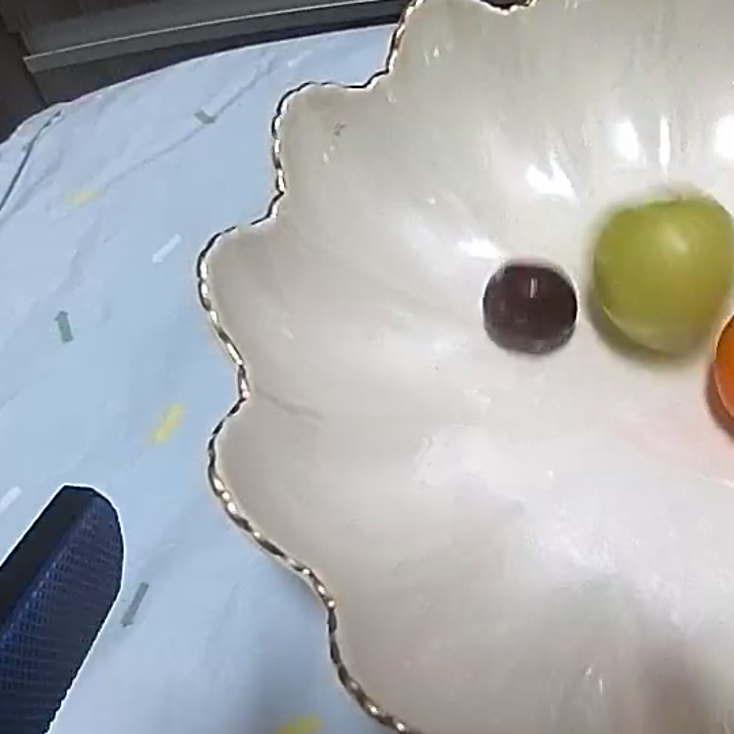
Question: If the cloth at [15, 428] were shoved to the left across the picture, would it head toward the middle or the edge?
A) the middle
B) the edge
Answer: B

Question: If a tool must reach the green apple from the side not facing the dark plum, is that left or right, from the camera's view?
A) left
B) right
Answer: B

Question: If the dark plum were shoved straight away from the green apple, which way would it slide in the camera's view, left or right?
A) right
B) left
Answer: B

